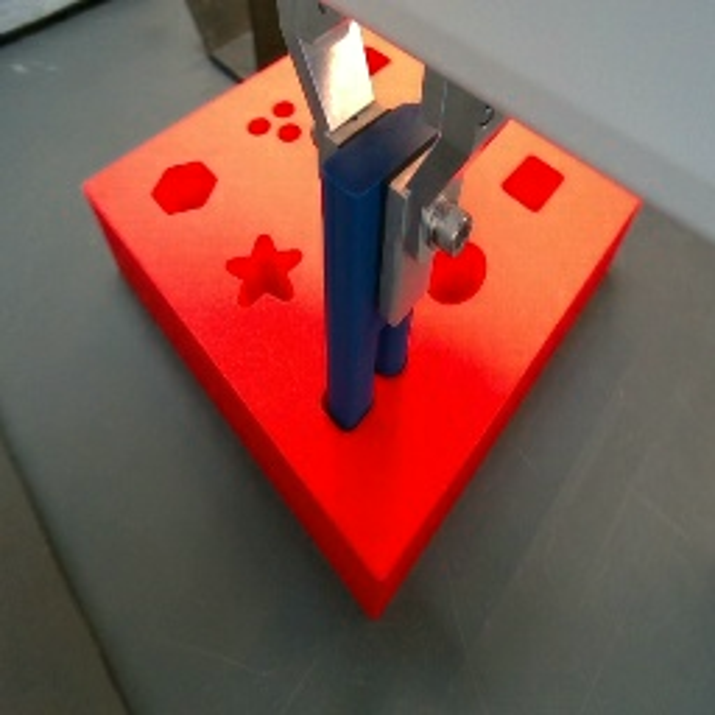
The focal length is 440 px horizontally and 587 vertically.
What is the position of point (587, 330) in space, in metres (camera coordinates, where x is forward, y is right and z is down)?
(0.263, 0.145, -0.013)

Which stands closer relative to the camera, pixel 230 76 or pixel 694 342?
pixel 694 342

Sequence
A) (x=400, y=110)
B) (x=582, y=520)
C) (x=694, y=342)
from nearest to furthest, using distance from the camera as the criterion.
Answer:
(x=400, y=110) < (x=582, y=520) < (x=694, y=342)

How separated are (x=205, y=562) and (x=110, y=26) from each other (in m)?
0.424

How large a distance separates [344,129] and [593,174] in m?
0.191

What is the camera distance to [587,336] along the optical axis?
26.1 centimetres

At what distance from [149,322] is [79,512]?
9.0 cm

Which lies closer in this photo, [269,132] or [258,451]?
[258,451]

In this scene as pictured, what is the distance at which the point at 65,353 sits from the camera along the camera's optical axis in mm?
253

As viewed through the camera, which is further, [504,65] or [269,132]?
[269,132]

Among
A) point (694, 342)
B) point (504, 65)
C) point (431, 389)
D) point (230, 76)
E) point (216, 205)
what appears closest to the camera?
point (504, 65)

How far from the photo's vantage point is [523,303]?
20.7 cm

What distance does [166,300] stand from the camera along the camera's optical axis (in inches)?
8.21

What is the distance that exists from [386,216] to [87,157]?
1.022ft

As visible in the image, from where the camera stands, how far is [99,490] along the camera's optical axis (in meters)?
0.216

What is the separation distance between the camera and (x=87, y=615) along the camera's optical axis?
191mm

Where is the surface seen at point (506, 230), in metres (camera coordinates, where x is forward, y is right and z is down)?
(0.229, 0.083, -0.051)

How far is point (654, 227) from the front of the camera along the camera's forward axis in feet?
0.998

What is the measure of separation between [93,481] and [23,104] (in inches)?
11.54

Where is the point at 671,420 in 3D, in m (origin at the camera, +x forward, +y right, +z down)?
(0.236, 0.176, 0.024)

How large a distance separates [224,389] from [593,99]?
0.171 metres

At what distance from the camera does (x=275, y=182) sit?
0.245 m

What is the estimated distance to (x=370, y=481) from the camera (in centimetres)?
16.8
